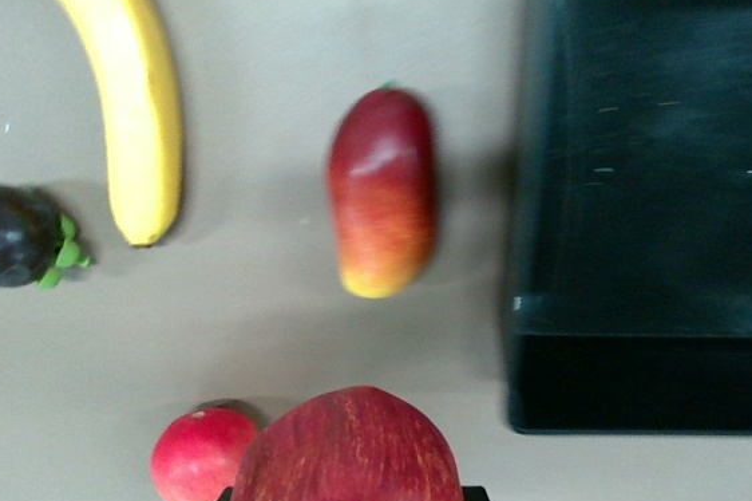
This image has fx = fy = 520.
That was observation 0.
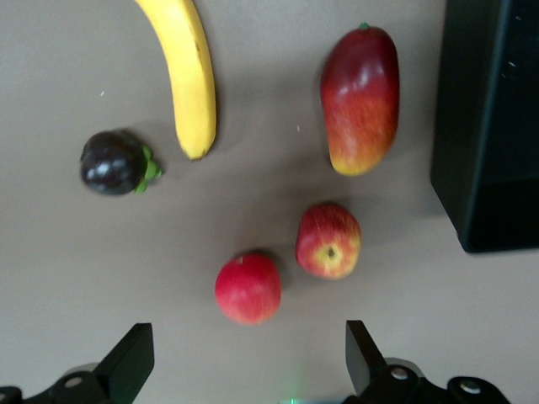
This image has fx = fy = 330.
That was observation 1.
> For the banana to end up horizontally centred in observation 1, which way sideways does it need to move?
right
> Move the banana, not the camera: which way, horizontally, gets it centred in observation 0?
right
